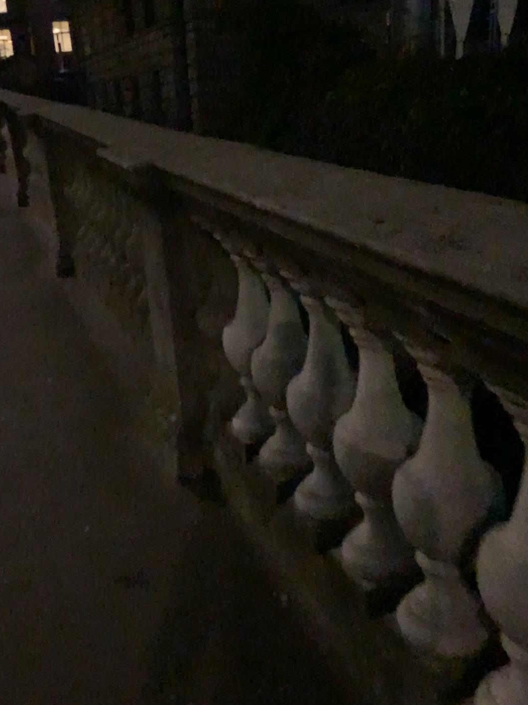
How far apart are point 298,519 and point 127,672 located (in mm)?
555

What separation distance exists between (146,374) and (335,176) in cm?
215

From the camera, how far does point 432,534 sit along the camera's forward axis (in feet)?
4.61

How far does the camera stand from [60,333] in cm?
429

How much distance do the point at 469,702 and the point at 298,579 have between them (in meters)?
0.73

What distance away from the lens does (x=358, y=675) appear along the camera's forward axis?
1696 millimetres

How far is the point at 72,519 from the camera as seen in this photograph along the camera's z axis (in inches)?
99.2

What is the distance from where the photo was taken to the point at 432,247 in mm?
1073

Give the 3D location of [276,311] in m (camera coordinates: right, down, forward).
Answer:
(0.03, -0.11, 2.10)

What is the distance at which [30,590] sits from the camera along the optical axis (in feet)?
7.13

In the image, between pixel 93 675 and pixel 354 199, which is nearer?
pixel 354 199

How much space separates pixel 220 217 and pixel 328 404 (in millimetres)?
622

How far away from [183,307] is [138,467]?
2.14 ft

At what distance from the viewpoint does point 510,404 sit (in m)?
1.08

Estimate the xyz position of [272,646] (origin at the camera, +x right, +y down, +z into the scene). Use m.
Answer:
(0.02, 0.70, 1.90)

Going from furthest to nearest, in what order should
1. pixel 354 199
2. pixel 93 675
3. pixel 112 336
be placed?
pixel 112 336 → pixel 93 675 → pixel 354 199

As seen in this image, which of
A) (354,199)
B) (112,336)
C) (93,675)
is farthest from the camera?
(112,336)

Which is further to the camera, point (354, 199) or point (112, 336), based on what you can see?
point (112, 336)

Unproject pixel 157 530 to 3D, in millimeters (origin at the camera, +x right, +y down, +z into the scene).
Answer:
(-327, 546, 2419)

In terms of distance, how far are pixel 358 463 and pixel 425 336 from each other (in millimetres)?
511

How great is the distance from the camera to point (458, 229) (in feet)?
3.75

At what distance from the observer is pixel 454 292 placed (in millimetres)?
953
